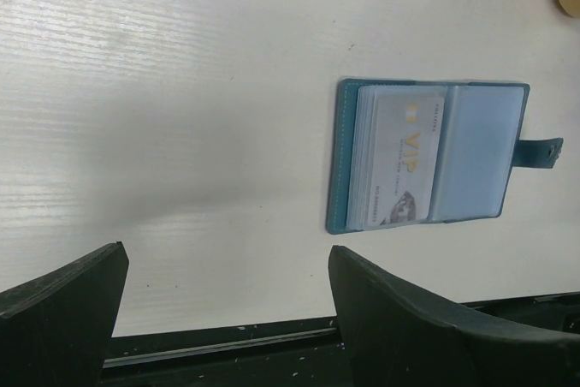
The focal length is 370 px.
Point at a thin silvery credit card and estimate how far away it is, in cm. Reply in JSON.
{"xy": [407, 128], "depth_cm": 24.2}
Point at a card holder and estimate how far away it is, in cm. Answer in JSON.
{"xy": [481, 150], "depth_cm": 26.8}
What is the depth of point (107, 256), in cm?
12.8
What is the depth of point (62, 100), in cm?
19.3
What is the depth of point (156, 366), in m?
0.260
